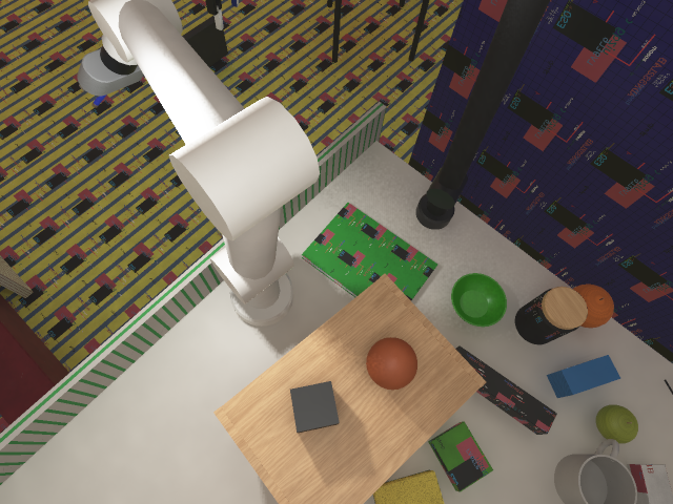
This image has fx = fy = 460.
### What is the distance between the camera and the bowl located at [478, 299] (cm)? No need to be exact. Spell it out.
ninety-one centimetres

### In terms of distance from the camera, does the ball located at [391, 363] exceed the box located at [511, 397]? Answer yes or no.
no

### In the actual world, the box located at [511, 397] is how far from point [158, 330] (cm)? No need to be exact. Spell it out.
sixty-three centimetres

